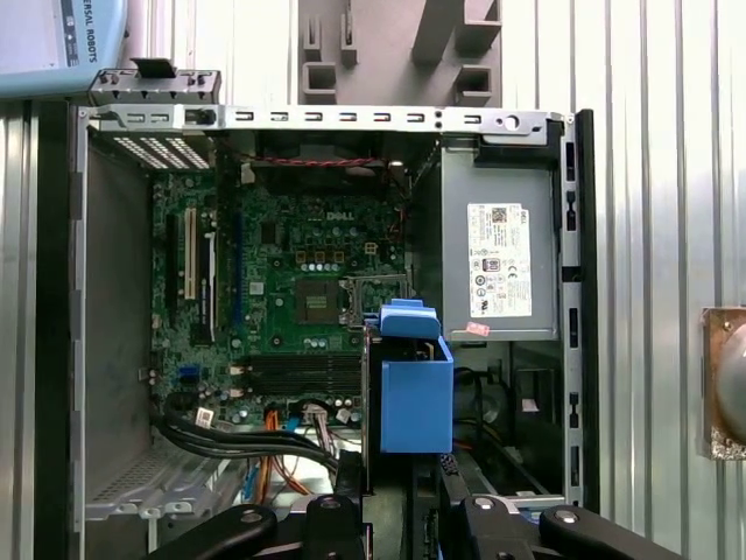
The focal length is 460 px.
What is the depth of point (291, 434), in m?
0.389
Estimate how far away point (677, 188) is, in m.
0.485
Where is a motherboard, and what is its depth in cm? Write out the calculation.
Position in the image: (271, 279)
Edge pixels: (153, 300), (382, 302)
Apparent size = √((382 − 153)² + (302 − 300)²) = 229 px
True size ≈ 22.0 cm
Distance from the camera = focal length × true size / apparent size = 460 × 22.0 / 229 = 44.2 cm
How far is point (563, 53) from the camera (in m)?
0.485
